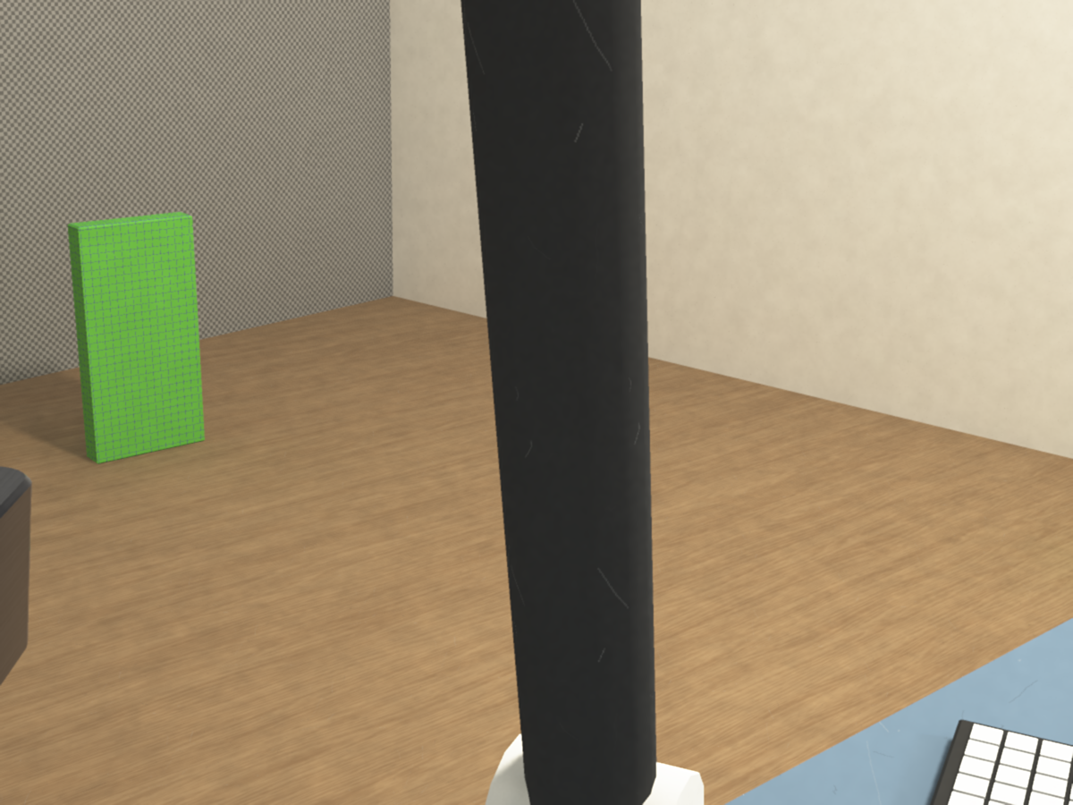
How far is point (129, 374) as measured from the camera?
3.343 m

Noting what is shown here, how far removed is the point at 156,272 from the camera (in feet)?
10.906

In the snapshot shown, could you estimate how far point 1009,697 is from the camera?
86.0 centimetres

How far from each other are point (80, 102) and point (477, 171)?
12.655ft

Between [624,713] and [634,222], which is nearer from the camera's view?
[634,222]

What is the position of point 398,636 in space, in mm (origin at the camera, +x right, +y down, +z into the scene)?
(-255, 431, 2539)

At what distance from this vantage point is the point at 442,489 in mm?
3242

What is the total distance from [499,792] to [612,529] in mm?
136

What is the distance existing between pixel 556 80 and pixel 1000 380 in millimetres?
3478

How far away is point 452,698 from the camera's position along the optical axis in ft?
7.651

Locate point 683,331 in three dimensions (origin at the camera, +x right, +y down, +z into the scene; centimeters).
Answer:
(45.4, -21.9, 425.3)

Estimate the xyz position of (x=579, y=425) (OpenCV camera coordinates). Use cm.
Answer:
(1.3, 0.7, 41.3)

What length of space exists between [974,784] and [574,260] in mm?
482

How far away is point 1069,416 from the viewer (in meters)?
3.522

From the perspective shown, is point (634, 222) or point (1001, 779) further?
point (1001, 779)

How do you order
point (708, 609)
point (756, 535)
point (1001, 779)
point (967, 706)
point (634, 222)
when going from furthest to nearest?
point (756, 535) → point (708, 609) → point (967, 706) → point (1001, 779) → point (634, 222)

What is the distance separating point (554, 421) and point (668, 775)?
17.1 centimetres

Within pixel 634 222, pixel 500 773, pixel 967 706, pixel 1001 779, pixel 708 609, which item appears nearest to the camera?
pixel 634 222

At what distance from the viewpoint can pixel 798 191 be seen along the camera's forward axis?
12.749 ft

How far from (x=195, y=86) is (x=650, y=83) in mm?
1392

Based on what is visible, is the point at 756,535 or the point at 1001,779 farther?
the point at 756,535

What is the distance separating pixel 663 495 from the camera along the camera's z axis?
3239 millimetres

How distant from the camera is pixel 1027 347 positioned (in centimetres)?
355.4
